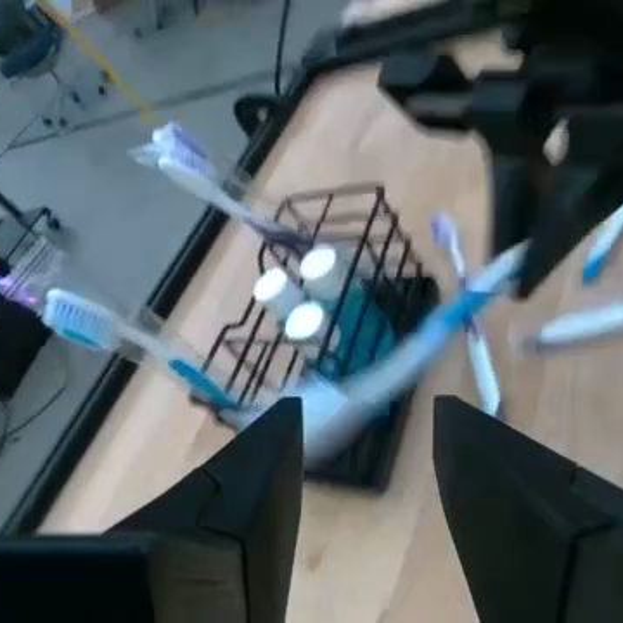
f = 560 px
Measure the gap from the fingertips to the plastic-wrapped toothbrush seen at (x=585, y=326). Reply in plain English. Answer: I'd put it at 10.1 in.
